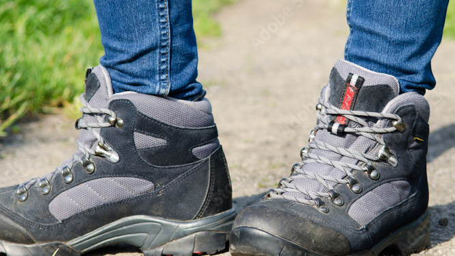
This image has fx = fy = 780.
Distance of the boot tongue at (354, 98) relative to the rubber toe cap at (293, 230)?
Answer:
5.6 inches
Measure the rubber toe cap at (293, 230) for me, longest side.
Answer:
4.2 inches
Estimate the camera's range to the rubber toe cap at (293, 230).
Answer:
28.4 inches
